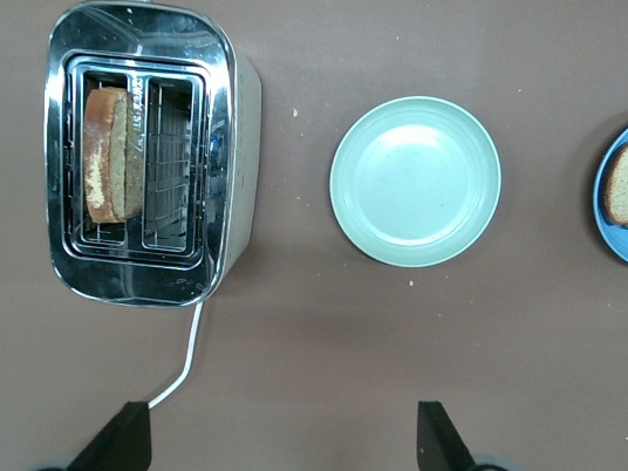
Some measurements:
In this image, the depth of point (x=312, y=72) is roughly 53 centimetres.
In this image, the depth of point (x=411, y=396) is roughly 61 centimetres.
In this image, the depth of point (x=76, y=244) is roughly 38 centimetres.
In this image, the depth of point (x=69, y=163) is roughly 37 centimetres.
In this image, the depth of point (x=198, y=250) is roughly 39 centimetres.
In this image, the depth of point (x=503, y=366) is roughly 60 centimetres.
